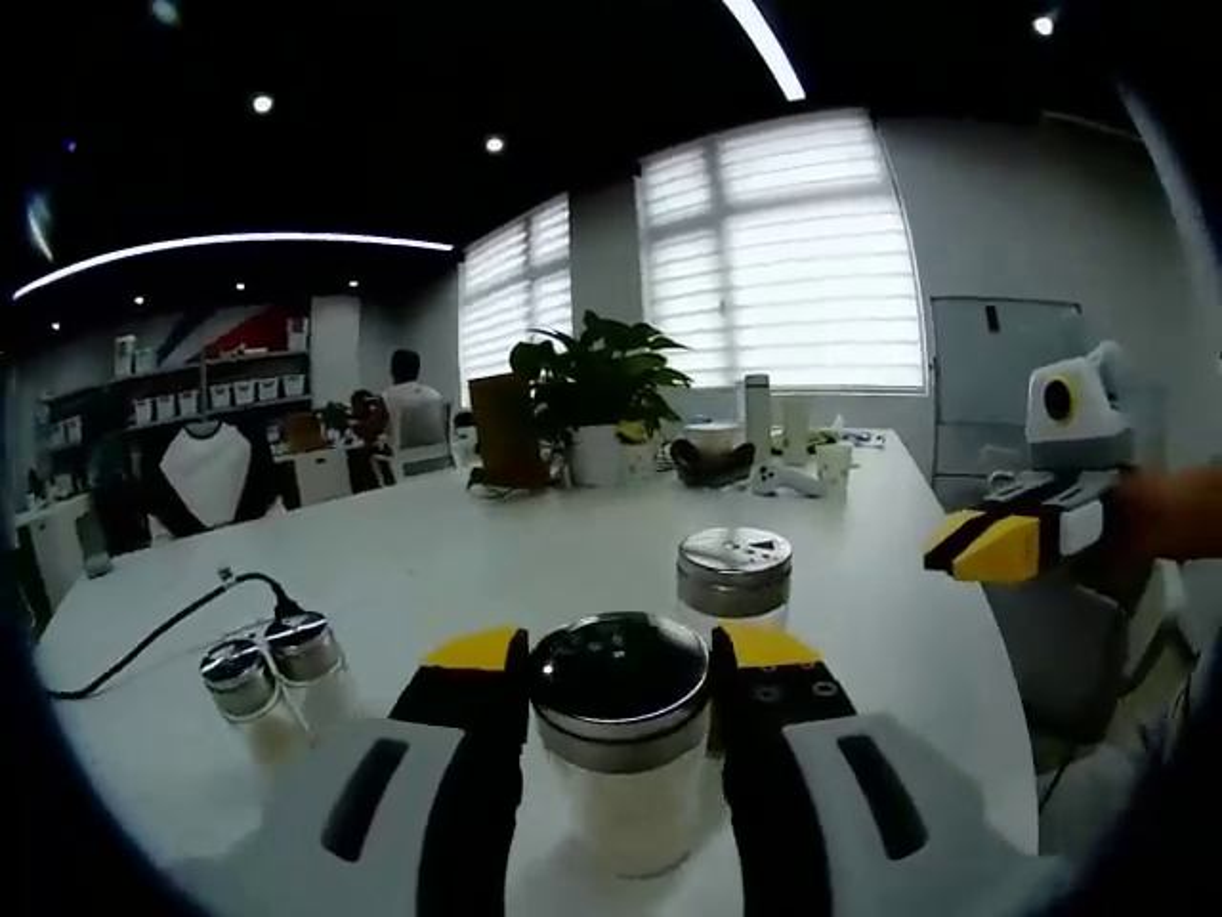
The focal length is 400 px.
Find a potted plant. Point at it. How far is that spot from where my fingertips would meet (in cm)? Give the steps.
Where the fingertips would meet: at (616, 607), depth ≈ 12.4 cm
Potted plant: at (596, 383), depth ≈ 78.7 cm
Ahead = object depth − fingertip depth = 78.7 − 12.4 = 66.3 cm
Right of the fingertips ≈ -5.3 cm
Down from the fingertips ≈ -18.9 cm
Straight-line distance = √(ahead² + right² + down²) = √(66.3² + (-5.3)² + (-18.9)²) = 69.1 cm
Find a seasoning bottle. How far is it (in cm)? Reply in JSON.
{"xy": [308, 658], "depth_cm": 13.8}
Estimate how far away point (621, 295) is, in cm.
258.9
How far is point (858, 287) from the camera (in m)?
1.738
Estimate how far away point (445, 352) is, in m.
4.120
